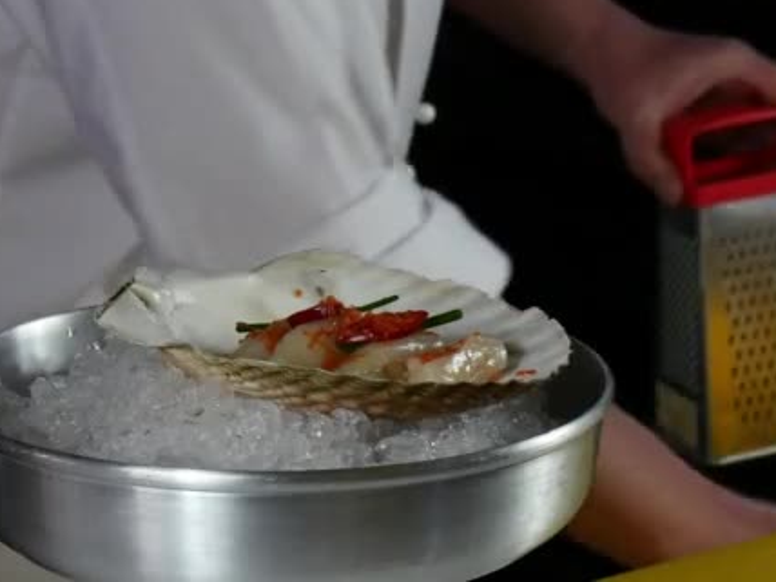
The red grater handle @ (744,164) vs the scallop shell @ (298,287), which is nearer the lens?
I'd say the scallop shell.
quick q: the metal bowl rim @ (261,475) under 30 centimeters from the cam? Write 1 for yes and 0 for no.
0
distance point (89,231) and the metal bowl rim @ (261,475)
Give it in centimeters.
Roughly 41.9 centimeters in a straight line.
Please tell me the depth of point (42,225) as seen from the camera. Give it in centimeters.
It's 93.6 centimeters away.
